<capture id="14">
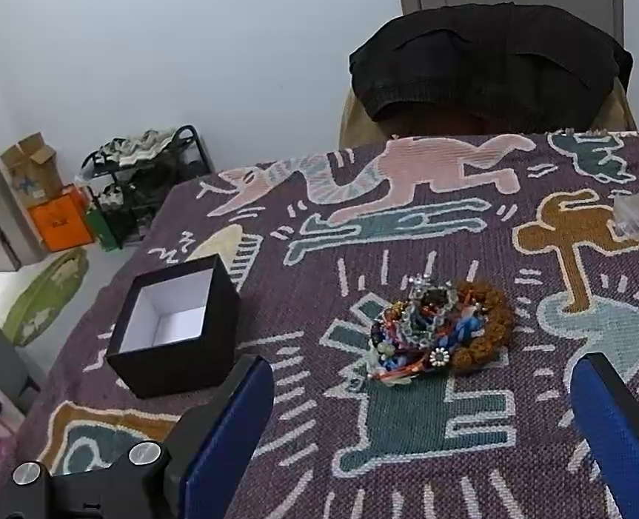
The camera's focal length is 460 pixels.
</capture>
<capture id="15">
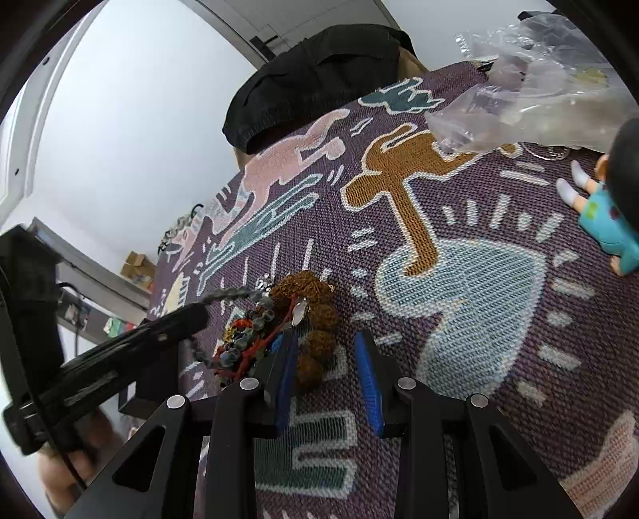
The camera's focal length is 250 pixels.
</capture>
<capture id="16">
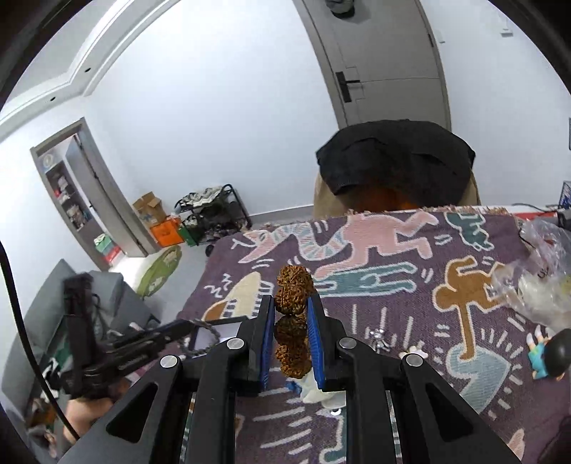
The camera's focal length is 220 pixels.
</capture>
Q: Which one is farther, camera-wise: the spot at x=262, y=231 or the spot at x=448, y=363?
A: The spot at x=262, y=231.
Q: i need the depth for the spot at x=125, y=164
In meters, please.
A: About 1.94 meters.
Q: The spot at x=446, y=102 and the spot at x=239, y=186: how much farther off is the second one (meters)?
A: About 0.91 meters.
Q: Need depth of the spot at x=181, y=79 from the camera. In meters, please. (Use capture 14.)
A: About 1.92 meters.
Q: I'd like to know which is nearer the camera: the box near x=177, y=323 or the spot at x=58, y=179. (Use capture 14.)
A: The box near x=177, y=323.
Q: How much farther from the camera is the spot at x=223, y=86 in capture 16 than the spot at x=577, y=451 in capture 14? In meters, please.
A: 1.08 meters.
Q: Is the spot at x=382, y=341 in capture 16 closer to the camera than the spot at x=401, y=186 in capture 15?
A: No.
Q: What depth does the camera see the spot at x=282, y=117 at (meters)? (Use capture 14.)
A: About 1.96 meters.
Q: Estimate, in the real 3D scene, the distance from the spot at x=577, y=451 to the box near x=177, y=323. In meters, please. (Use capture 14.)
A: About 0.40 meters.
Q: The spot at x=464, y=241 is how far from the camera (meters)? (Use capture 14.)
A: About 0.45 meters.
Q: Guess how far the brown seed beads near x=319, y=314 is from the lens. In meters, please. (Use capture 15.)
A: About 0.15 meters.
